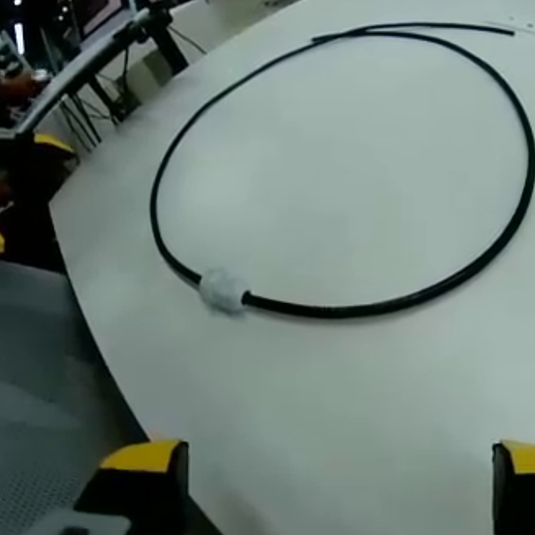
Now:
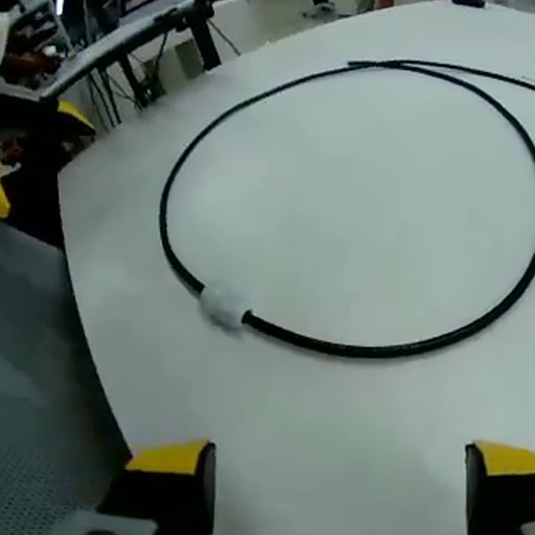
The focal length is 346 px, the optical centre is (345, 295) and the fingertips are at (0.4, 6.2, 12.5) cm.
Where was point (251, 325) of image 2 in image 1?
[251, 304]
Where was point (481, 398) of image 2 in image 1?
[488, 342]
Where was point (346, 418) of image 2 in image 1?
[355, 380]
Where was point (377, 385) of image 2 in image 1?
[382, 342]
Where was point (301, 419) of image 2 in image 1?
[312, 388]
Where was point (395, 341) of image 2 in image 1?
[394, 295]
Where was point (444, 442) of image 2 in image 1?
[455, 398]
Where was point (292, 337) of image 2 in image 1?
[292, 309]
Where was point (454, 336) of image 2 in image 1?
[452, 280]
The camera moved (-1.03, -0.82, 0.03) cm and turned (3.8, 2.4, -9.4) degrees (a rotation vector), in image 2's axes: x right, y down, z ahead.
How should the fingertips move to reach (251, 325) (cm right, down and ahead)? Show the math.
Match in image 1: (251, 304)
Lens distortion: small
With the camera's turn undone = (251, 304) rotated by (-3.8, -2.4, 9.4) degrees = (233, 310)
Parallax in x = 233 - 251 = -18 px
Pixels from centre = 233 - 345 = -112 px
Depth = (focal length · move right - pixels from centre · move ahead) / parallax = (346 · (-1.03) - (-112) · 0.03) / (-18) = (-356.38 - (-3.36)) / (-18) = -353.02 / (-18) = 19.6 cm
Right of the camera ≈ -5.5 cm
Down from the camera ≈ 1.8 cm
Offset = (right, down, depth) - fingertips = (-5.5, 1.8, 19.6) - (0.4, 6.2, 12.5) = (-5.9, -4.4, 7.1) cm
Between the fingers? no
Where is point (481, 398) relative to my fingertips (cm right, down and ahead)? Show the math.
Match in image 1: (488, 342)
Lens distortion: too large to triangulate
Depth by eye ≈ 16.2 cm
Right of the camera ≈ 7.0 cm
Down from the camera ≈ 5.3 cm
Offset = (right, down, depth) - fingertips = (7.0, 5.3, 16.2) - (0.4, 6.2, 12.5) = (6.6, -0.9, 3.7) cm
Between the fingers? no
